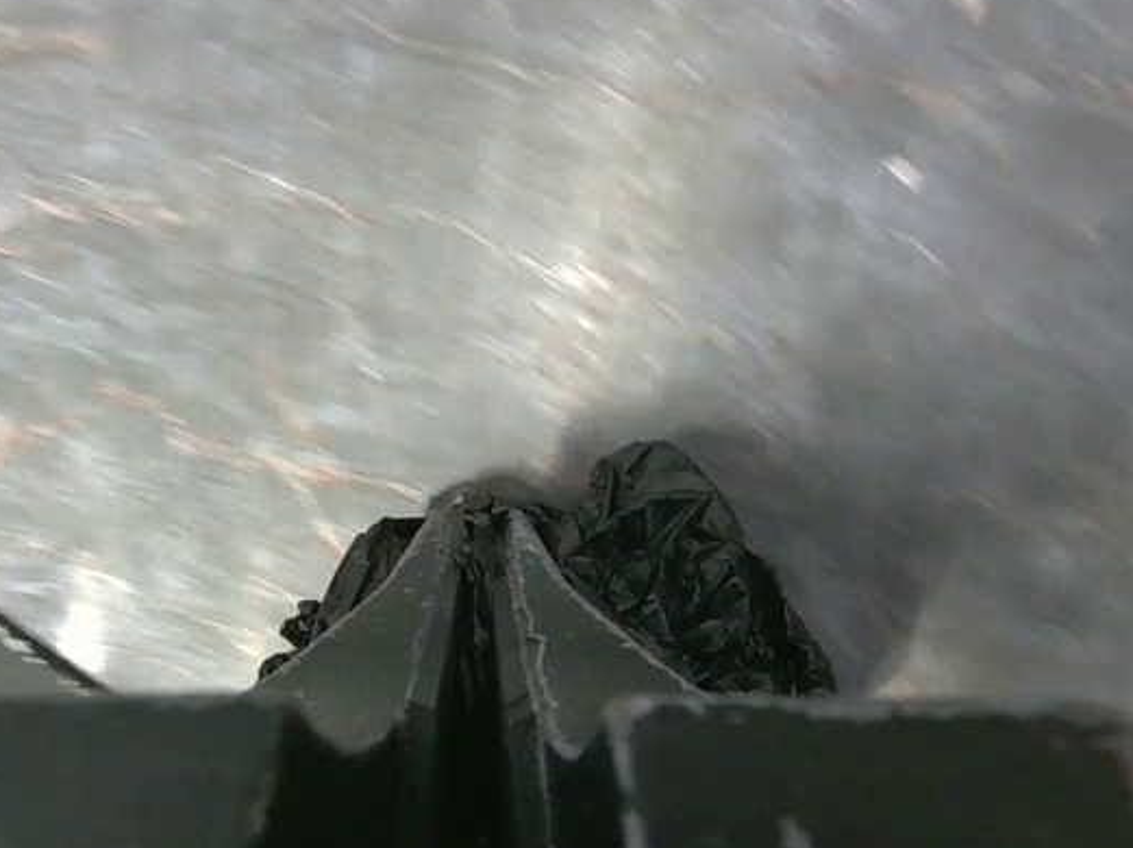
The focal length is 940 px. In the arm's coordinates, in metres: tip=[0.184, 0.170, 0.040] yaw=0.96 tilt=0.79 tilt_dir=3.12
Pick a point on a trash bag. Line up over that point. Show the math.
Trash bag: at (649, 544)
Spot straight below the gripper: (563, 474)
Error right in the picture ≈ 0.022 m
Error up in the picture ≈ -0.004 m
Picture right, in the arm's axes = (cos(yaw), sin(yaw)) = (cos(0.96), sin(0.96)) = (0.574, 0.819)
Picture up, in the arm's axes = (-sin(yaw), cos(yaw)) = (-0.819, 0.574)
Move = error right × picture right + error up × picture up = 0.022 × (0.574, 0.819) + (-0.004) × (-0.819, 0.574) = (0.016, 0.016) m
New position = tip + move = (0.184, 0.170) + (0.016, 0.016) = (0.200, 0.186) m
Distance to move = √(0.016² + 0.016²) = 0.023 m
Already lined up (within 0.02 m)? 0.023 ≥ 0.02, so no
